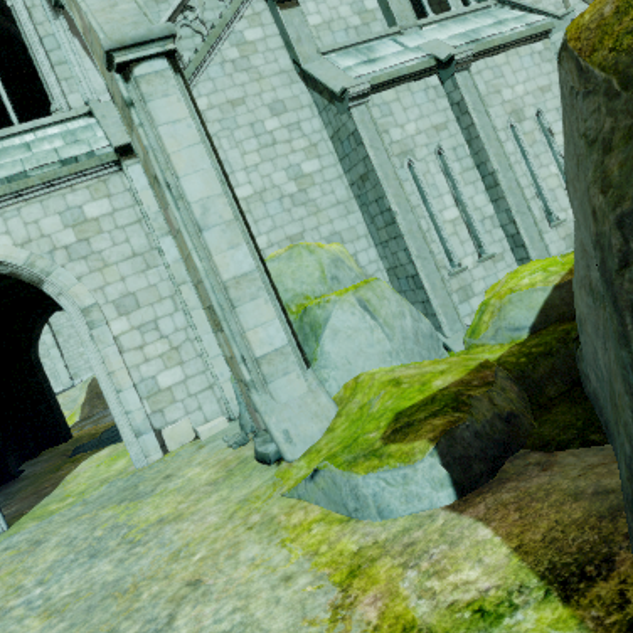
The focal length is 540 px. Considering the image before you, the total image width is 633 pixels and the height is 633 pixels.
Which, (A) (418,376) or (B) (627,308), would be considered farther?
(A) (418,376)

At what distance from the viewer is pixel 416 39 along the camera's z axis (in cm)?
1386

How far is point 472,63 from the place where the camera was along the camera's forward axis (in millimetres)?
13985

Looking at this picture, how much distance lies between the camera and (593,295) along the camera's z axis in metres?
4.32

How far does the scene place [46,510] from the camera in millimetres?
10313

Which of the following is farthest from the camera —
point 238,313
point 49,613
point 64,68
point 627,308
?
point 64,68

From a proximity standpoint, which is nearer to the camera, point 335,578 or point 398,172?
point 335,578

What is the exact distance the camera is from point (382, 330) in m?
7.97

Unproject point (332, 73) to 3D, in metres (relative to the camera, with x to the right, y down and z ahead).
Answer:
(0.38, -5.95, 12.71)

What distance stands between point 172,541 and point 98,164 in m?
7.45

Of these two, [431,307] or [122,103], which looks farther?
[431,307]

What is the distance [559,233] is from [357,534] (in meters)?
12.5

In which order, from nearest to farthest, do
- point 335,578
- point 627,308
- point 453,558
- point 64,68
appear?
point 627,308 → point 453,558 → point 335,578 → point 64,68

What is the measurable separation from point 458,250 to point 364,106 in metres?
4.21

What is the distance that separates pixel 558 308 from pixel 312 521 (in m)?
4.74

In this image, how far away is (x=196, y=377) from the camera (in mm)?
10890

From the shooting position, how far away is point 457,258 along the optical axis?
44.1ft

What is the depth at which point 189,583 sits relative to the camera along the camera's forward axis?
16.0ft

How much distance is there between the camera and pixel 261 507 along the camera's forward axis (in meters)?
5.86

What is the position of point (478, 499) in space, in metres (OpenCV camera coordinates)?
(1.22, 1.36, 4.23)

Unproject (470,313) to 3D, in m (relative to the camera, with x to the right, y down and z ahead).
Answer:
(3.79, -0.12, 13.46)

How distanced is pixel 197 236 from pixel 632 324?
18.2 ft

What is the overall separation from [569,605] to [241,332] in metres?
4.89
